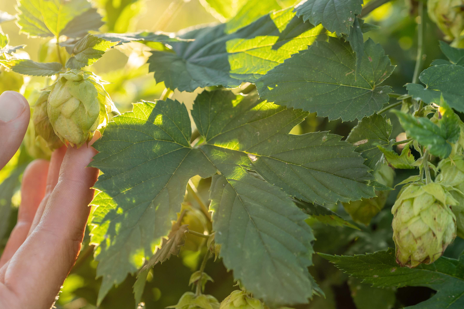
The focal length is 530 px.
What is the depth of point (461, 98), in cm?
21.7
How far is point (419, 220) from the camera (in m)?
0.210
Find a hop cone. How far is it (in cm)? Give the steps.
Location: (423, 223)
Edge pixels: (413, 266), (431, 183)
Span in the image = sqrt((431 - 413)**2 + (266 - 183)**2) = 85 px
Physical span ~ 3.5 cm
Distance from the camera = focal length * physical span / span in the image = 530 * 3.5 / 85 = 21.8 cm
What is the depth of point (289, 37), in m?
0.280
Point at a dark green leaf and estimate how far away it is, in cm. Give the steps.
Location: (229, 153)
Edge pixels: (91, 164), (371, 194)
Span in the image = sqrt((371 - 91)**2 + (194 - 164)**2) = 282 px
Physical span ~ 12.7 cm
Distance from the camera = focal length * physical span / span in the image = 530 * 12.7 / 282 = 23.9 cm
